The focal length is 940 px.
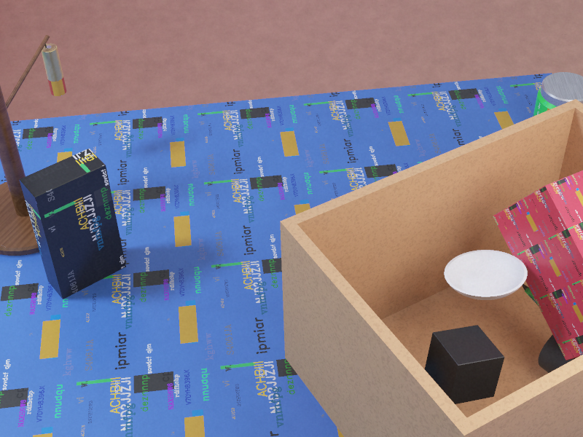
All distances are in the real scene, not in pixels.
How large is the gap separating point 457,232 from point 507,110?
40.8cm

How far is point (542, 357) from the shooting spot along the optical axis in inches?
41.02

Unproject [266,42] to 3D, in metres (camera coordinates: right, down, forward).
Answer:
(-0.076, -0.531, 2.831)

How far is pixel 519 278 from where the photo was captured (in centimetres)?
100.1

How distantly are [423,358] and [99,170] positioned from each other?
0.438 metres

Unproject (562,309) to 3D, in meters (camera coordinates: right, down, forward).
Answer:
(0.286, 0.096, 0.990)

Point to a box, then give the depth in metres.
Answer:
[74, 222], 1.120 metres

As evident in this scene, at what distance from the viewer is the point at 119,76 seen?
8.906ft

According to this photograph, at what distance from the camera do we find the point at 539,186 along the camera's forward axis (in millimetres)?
1148

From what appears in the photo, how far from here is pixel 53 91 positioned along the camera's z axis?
1.257 metres

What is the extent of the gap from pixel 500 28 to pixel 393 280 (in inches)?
76.68

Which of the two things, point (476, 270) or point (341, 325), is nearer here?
point (341, 325)

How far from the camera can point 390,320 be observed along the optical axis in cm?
114.0

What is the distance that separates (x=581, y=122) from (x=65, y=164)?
603 mm

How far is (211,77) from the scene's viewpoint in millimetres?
2701

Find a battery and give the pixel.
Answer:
[54,70]

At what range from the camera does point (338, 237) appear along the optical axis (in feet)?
3.283

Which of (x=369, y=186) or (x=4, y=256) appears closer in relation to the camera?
(x=369, y=186)

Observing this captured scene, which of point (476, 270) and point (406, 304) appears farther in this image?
point (406, 304)
